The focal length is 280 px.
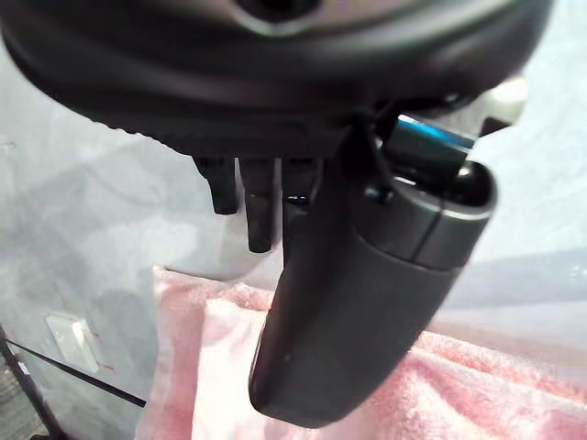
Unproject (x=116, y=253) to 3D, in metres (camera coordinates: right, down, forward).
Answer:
(-0.186, 0.027, 0.290)

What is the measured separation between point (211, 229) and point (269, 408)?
154mm

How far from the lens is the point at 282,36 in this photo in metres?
0.039

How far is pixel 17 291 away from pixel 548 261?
27.16 inches

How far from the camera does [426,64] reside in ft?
0.130

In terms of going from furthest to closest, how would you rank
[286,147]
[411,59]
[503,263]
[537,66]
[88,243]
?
1. [88,243]
2. [503,263]
3. [537,66]
4. [286,147]
5. [411,59]

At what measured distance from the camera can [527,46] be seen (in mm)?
41

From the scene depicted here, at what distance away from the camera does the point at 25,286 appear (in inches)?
17.41

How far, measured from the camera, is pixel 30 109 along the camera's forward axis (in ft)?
0.883

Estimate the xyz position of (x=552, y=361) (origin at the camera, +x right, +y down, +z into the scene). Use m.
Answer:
(0.136, 0.070, 0.142)

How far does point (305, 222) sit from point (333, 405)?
50 mm

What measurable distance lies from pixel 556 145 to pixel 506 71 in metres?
0.104

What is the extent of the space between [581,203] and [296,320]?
136 millimetres

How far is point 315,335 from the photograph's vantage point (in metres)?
0.064

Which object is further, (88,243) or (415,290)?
(88,243)

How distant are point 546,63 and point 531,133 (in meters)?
0.026

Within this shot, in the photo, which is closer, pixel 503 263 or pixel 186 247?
pixel 503 263

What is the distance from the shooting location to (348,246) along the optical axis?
2.08 inches

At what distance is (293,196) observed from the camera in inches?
5.57

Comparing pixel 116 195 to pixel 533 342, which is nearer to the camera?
pixel 533 342

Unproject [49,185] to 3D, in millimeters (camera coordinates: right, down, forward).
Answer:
(-267, -46, 302)

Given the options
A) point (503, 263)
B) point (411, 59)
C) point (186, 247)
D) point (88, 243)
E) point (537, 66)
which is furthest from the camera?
point (88, 243)

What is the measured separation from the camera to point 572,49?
0.333ft
